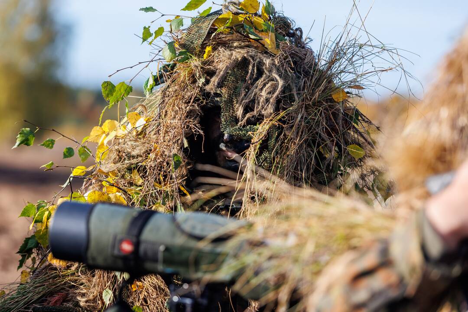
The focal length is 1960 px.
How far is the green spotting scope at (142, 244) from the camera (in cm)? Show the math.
Edge pixels: (48, 230), (223, 248)
Real size ≈ 27.9 cm
Size in the image = sqrt((223 - 48)^2 + (248 - 230)^2) = 176 px
Depth = focal length * real size / size in the image = 1960 * 27.9 / 176 = 310.7 cm
